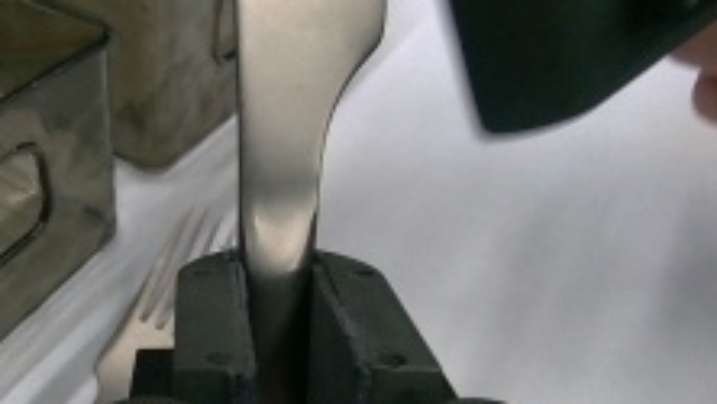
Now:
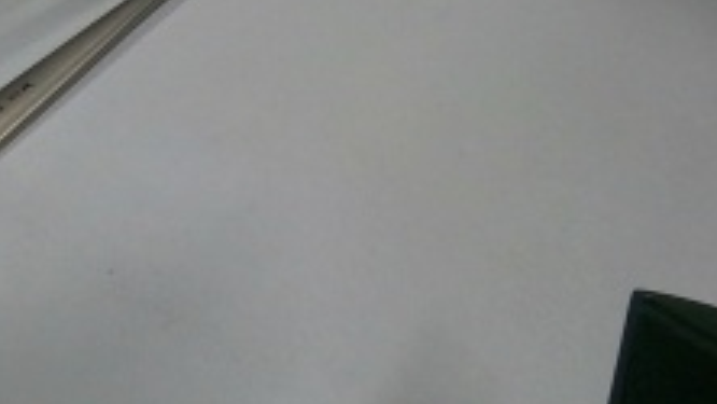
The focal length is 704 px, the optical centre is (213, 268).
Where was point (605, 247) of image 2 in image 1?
out of view
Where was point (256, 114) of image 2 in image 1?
out of view
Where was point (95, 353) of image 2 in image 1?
out of view
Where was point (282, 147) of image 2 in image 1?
out of view
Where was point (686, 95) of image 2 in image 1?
out of view
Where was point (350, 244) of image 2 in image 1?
out of view
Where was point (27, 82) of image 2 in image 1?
out of view
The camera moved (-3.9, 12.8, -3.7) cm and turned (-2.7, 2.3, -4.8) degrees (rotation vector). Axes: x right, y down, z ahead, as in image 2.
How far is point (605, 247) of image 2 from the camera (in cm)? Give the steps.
Match in image 1: out of view, so can't triangulate
Depth by eye ≈ 18.2 cm
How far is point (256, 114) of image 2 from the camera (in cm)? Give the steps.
Match in image 1: out of view, so can't triangulate
Depth by eye ≈ 19.4 cm
